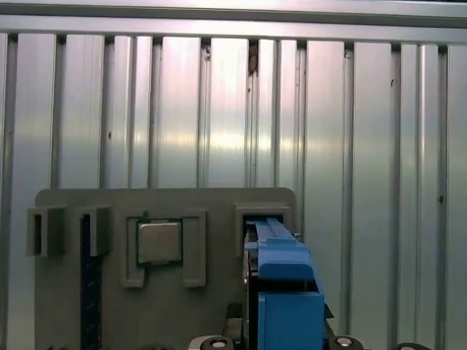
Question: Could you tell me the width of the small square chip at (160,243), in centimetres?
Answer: My estimate is 3 cm.

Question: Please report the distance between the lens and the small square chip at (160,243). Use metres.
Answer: Close to 0.27 m.

